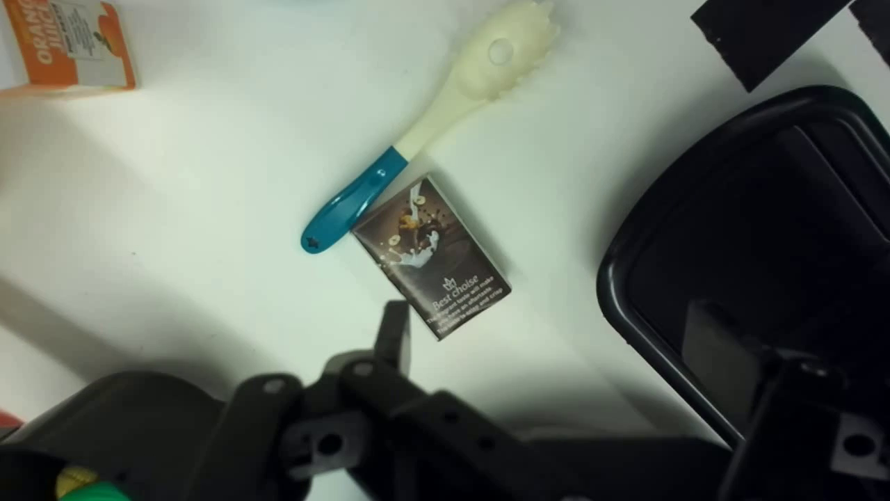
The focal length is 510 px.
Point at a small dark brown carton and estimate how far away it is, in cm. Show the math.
Location: (415, 237)
Edges: (388, 200), (473, 317)
Span in the image = sqrt((473 - 388)**2 + (317 - 200)**2) = 145 px
Actual span ~ 7.4 cm
Distance from the camera = focal length * actual span / span in the image = 510 * 7.4 / 145 = 26.0 cm
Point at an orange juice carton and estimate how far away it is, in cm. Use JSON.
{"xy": [63, 46], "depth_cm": 19.4}
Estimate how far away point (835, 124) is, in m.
0.242
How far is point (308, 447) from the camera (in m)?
0.111
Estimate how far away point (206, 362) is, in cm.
29.1
